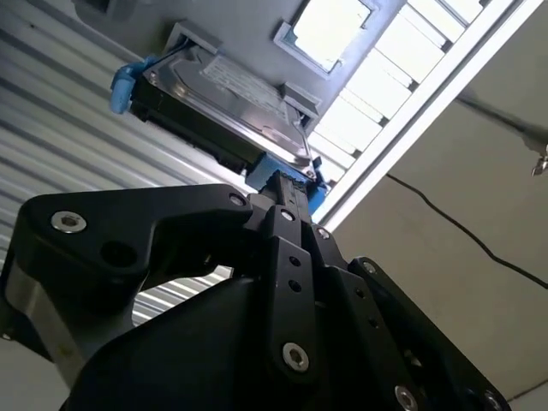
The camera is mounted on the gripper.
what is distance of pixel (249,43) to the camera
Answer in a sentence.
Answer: That's 0.279 m.
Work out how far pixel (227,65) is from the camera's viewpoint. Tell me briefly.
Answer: Around 0.253 m.
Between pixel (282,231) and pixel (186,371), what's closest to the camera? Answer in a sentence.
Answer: It looks like pixel (186,371) is nearer.
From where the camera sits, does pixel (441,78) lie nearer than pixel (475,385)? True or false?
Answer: false
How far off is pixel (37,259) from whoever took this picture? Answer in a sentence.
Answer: It's roughly 0.067 m from the lens.
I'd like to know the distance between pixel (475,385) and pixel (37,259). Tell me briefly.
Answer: Somewhere around 0.102 m.
